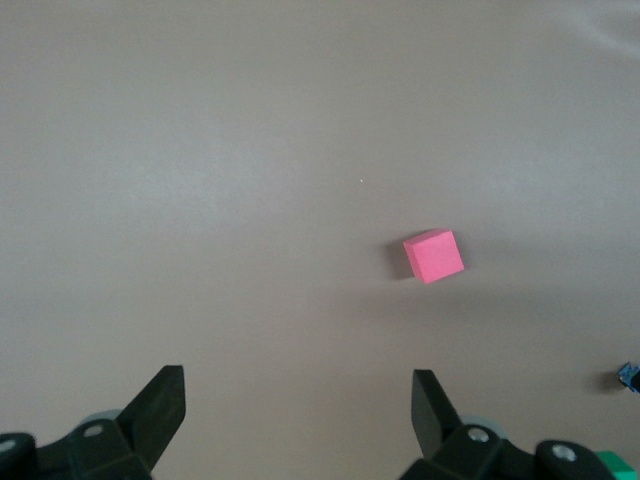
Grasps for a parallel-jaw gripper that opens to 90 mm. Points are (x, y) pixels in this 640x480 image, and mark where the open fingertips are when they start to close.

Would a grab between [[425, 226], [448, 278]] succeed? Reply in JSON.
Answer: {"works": true}

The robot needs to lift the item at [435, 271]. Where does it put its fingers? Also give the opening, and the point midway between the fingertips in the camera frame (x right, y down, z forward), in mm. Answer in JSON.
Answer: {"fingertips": [[425, 225], [437, 283]], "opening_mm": 88, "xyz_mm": [161, 16, 574]}

